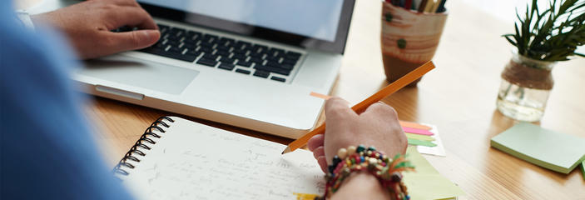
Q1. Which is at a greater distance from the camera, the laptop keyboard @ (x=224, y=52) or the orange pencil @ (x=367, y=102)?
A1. The laptop keyboard

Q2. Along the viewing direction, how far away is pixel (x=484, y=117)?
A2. 78.6 centimeters

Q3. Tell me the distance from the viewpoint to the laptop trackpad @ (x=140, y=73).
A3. 73.9 centimeters

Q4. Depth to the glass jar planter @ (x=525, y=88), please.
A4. 75.9 centimeters

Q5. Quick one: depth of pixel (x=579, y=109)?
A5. 83.4 centimeters

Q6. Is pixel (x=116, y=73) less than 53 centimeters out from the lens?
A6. No

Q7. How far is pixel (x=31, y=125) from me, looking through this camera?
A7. 39.0 centimeters

